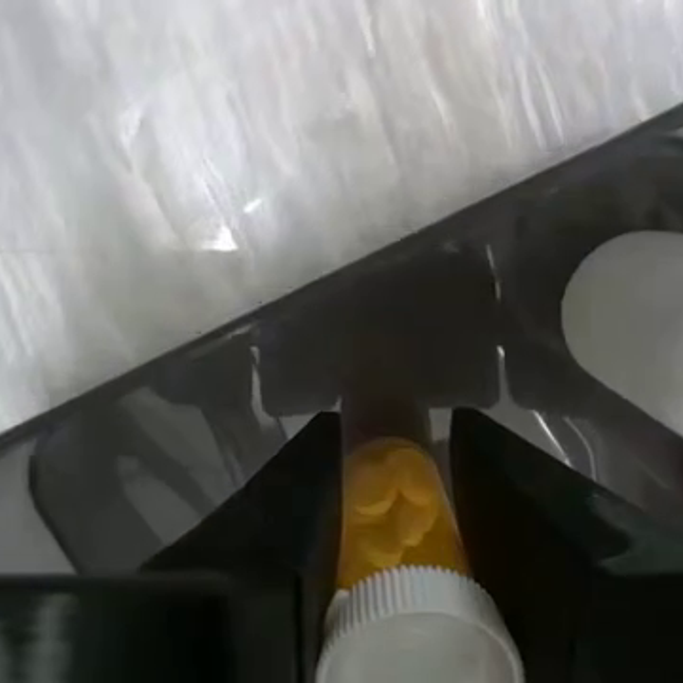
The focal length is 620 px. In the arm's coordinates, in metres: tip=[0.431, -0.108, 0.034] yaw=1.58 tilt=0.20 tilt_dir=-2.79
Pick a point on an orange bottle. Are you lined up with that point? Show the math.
Orange bottle: pixel (393, 511)
Spot straight below the gripper: (407, 445)
Gap right in the picture ≈ -0.002 m
Gap up in the picture ≈ -0.002 m
Picture right, in the arm's axes = (cos(yaw), sin(yaw)) = (cos(1.58), sin(1.58)) = (-0.009, 1.000)
Picture up, in the arm's axes = (-sin(yaw), cos(yaw)) = (-1.000, -0.009)
Move = gap right * picture right + gap up * picture up = -0.002 * (-0.009, 1.000) + (-0.002) * (-1.000, -0.009) = (0.002, -0.002) m
New position = tip + move = (0.431, -0.108) + (0.002, -0.002) = (0.433, -0.110) m
Length of the move = sqrt(0.002^2 + (-0.002)^2) = 0.003 m
Lined up (within 0.02 m)? 0.003 < 0.02, so yes
